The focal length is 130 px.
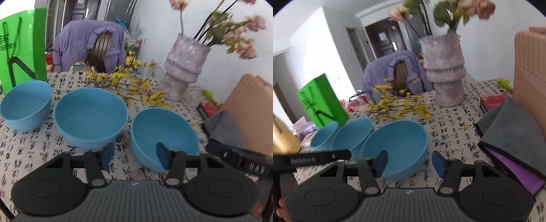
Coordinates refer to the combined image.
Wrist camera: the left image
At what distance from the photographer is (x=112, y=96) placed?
0.291m

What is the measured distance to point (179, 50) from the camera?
36.8 centimetres

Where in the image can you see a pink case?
[251,111]

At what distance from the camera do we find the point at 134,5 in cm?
204.3

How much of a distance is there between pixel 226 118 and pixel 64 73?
644mm

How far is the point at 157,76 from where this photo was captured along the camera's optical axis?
1314 mm

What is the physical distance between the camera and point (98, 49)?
87.5cm

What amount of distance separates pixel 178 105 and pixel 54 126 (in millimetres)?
423

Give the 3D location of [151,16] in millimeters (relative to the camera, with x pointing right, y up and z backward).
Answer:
(229, 1386, -1418)

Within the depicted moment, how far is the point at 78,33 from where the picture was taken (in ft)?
2.506

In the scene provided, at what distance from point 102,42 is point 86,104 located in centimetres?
77.9

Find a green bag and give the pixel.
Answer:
(20, 51)

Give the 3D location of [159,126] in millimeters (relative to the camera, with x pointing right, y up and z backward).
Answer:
(57, -30, -311)

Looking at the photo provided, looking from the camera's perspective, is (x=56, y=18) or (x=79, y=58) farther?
(x=56, y=18)

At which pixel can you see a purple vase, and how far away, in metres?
[184,68], 0.384 metres

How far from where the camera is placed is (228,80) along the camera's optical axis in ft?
1.823

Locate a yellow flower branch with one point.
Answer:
(129, 80)

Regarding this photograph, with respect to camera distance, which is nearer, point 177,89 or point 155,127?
point 155,127

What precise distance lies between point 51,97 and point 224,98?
780 mm

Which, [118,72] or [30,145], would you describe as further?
[118,72]

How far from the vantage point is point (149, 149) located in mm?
286
